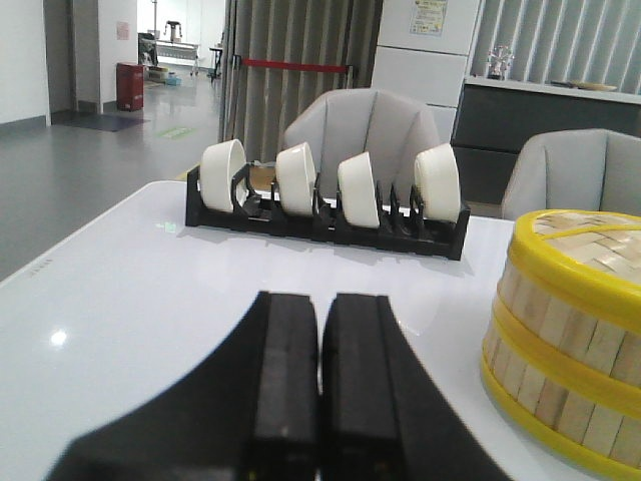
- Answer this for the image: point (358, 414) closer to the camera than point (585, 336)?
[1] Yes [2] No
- 1
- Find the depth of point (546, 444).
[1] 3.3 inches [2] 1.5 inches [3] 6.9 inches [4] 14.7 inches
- 4
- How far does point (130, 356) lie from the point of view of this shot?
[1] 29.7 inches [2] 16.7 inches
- 2
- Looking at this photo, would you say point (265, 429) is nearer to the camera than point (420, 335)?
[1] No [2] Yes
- 2
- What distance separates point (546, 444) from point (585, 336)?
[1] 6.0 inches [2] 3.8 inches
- 2
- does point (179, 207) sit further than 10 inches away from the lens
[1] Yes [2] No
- 1
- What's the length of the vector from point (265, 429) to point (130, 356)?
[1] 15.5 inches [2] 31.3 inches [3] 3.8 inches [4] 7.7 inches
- 1
